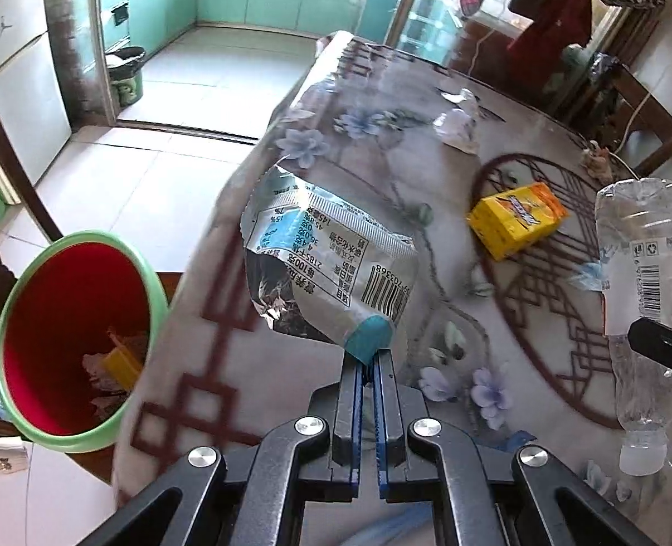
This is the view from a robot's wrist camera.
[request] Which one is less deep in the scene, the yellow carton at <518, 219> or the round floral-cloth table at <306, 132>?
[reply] The yellow carton is nearer the lens.
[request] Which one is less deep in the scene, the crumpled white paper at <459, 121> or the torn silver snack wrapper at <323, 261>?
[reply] The torn silver snack wrapper is nearer the lens.
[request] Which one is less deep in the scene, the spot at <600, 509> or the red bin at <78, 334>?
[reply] The spot at <600, 509> is nearer the lens.
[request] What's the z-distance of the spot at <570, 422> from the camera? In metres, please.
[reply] It's 0.248 m away.
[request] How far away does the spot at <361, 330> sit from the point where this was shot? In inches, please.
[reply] Close to 4.4 in.
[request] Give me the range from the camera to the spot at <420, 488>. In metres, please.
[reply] Depth: 0.065 m.
